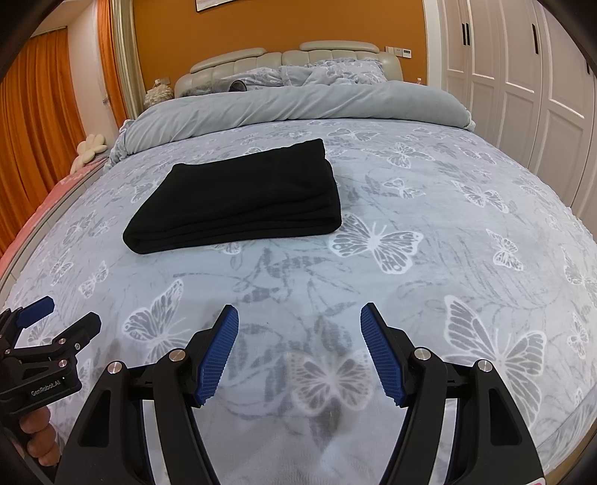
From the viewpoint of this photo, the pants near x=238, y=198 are 27 centimeters away.
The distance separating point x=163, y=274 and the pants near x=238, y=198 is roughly 14 centimeters.
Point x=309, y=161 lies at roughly 30 centimeters from the camera.
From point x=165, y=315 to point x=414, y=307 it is 25 centimeters.
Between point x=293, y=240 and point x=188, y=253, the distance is 14 centimeters.
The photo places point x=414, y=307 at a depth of 19 centimeters.
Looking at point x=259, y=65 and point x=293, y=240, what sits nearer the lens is point x=293, y=240.
